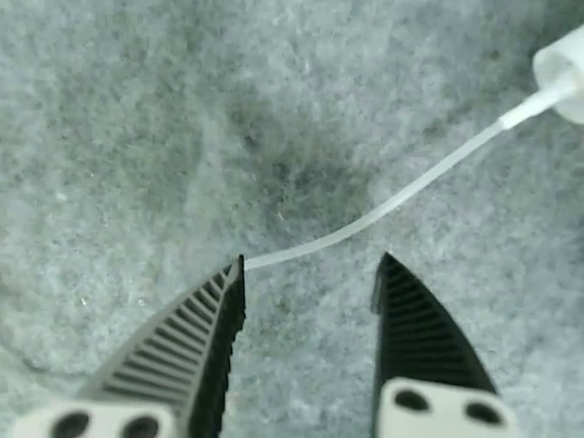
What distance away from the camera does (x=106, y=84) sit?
0.142 metres

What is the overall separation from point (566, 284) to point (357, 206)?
7.9 centimetres

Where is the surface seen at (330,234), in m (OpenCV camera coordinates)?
(0.015, 0.003, 0.150)

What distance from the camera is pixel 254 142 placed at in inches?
5.74

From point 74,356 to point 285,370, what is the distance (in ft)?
0.292

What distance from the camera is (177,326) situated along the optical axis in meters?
0.100

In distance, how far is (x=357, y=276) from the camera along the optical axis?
0.504ft

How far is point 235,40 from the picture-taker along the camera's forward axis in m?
0.140

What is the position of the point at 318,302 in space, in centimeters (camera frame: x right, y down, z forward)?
(1.1, 3.0, 15.7)

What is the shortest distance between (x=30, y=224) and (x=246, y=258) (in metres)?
0.083

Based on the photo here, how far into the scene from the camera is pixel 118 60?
0.460ft

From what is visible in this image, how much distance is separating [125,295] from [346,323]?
0.087m

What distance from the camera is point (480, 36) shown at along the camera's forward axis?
0.133 metres

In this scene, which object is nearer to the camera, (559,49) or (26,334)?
(559,49)

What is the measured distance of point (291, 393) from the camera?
0.168 m

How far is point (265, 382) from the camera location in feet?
0.550

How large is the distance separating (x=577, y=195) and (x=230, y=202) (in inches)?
4.69

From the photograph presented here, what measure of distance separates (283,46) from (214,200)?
0.189 ft

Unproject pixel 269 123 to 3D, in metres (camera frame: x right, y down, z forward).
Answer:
(-0.007, -0.035, 0.144)
